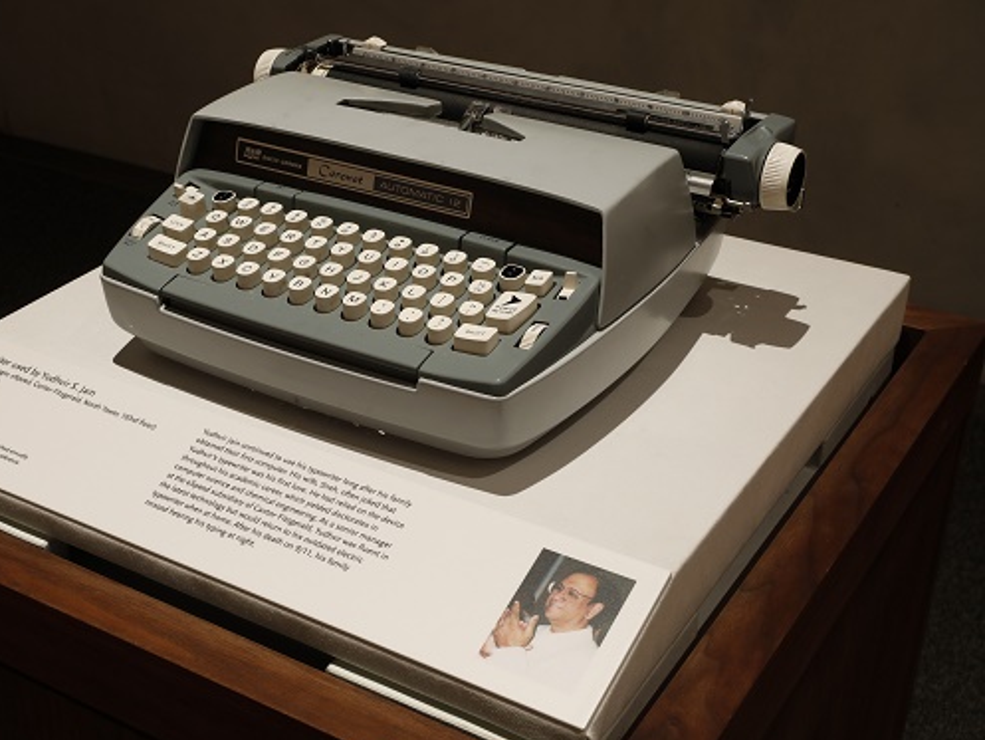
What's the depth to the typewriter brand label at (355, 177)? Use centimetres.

It's 135.4 cm away.

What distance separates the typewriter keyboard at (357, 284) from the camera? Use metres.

About 1.287 m.

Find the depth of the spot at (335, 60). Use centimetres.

Close to 149.7 cm.

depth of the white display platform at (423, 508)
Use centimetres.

It's about 119.7 cm away.

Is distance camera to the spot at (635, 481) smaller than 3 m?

yep

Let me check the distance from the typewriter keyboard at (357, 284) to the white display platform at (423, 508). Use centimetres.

That's roughly 16.0 cm.

